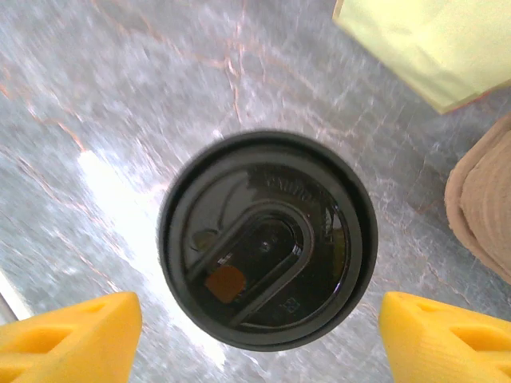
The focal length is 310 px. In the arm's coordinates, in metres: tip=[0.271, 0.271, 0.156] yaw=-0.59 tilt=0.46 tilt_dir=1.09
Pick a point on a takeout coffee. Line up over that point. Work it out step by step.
Takeout coffee: at (267, 239)
Where the gripper would land: (263, 284)
Gap right in the picture ~ 0.001 m
Gap up in the picture ~ 0.016 m
Picture right, in the arm's axes = (cos(yaw), sin(yaw)) = (cos(-0.59), sin(-0.59)) = (0.831, -0.556)
Picture up, in the arm's axes = (-sin(yaw), cos(yaw)) = (0.556, 0.831)
Move = gap right * picture right + gap up * picture up = 0.001 * (0.831, -0.556) + 0.016 * (0.556, 0.831) = (0.010, 0.013) m
New position = tip + move = (0.271, 0.271) + (0.010, 0.013) = (0.281, 0.284) m
Length of the move = sqrt(0.010**2 + 0.013**2) = 0.016 m
Lined up already (within 0.02 m)? 0.016 < 0.02, so yes
